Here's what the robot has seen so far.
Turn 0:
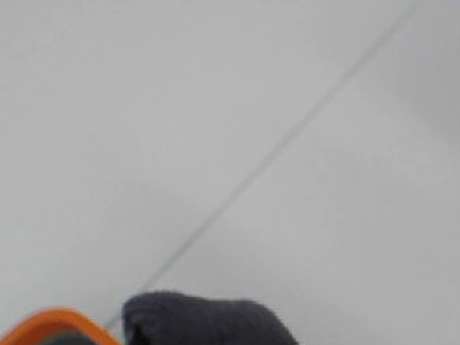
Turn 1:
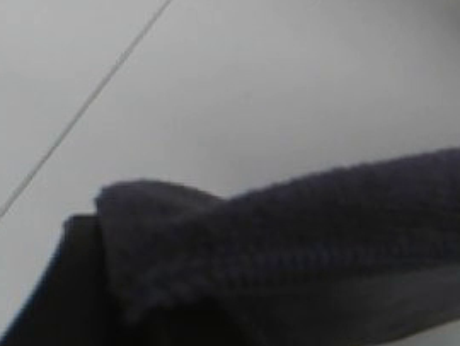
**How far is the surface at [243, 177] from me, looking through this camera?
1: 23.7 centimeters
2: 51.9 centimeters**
2: 51.9 centimeters

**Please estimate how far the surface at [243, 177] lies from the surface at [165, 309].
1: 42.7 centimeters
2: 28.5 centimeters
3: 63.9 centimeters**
1: 42.7 centimeters

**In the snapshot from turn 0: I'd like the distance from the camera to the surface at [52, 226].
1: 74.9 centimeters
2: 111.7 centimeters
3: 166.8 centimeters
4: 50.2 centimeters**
1: 74.9 centimeters

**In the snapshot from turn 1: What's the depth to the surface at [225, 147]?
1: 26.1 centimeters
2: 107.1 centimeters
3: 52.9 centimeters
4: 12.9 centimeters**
3: 52.9 centimeters

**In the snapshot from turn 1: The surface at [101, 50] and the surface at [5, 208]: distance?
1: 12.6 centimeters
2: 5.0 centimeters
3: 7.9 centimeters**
1: 12.6 centimeters

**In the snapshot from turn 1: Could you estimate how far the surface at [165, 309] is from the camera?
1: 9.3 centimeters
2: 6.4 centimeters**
1: 9.3 centimeters

